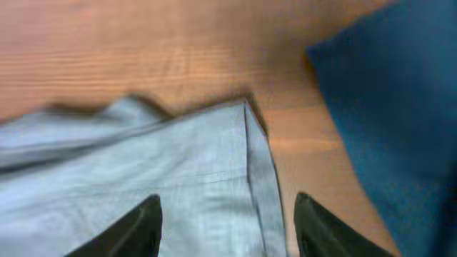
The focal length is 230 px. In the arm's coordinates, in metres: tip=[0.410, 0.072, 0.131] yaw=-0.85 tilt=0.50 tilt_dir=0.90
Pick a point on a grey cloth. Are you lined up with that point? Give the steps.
Grey cloth: at (86, 164)
Going straight down, the gripper lands at: (239, 170)
Error right in the image ≈ -0.170 m
Error up in the image ≈ 0.002 m
Image right, in the arm's axes = (cos(yaw), sin(yaw)) = (cos(-0.85), sin(-0.85)) = (0.660, -0.751)
Image up, in the arm's axes = (-sin(yaw), cos(yaw)) = (0.751, 0.660)
Move = error right × image right + error up × image up = -0.170 × (0.660, -0.751) + 0.002 × (0.751, 0.660) = (-0.111, 0.129) m
Target = tip + move = (0.410, 0.072) + (-0.111, 0.129) = (0.299, 0.201) m
Distance to move = √((-0.111)² + 0.129²) = 0.170 m
Lined up (within 0.02 m)? 0.170 ≥ 0.02, so no
